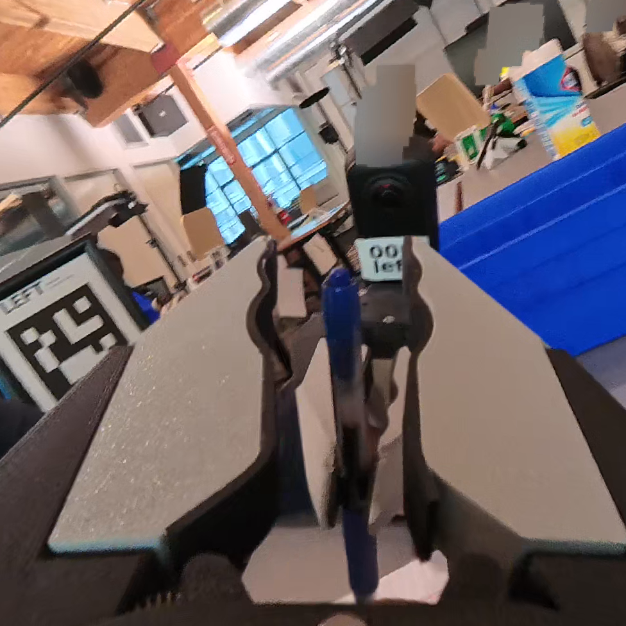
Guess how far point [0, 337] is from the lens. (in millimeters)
881 mm

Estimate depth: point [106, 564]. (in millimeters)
63 mm

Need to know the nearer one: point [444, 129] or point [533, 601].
Point [533, 601]

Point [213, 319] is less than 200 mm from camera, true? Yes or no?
Yes

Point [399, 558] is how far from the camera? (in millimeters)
293 mm

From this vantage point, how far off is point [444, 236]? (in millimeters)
549 mm

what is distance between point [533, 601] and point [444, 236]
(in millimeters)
514 mm

